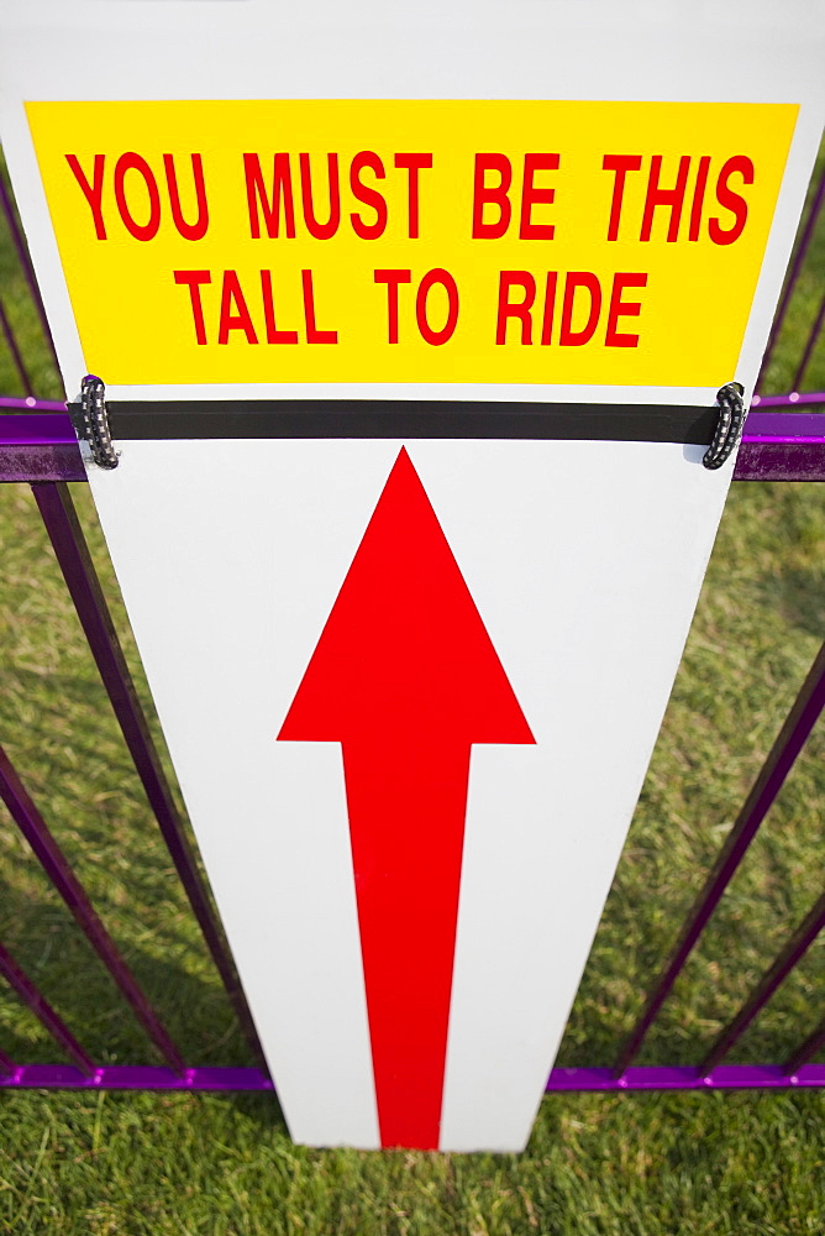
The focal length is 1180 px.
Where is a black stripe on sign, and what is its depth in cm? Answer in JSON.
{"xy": [410, 419], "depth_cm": 61.1}
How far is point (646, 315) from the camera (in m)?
0.583
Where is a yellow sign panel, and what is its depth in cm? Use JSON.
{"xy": [410, 235], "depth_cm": 56.4}
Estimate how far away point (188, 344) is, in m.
0.595
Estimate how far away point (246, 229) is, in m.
0.564
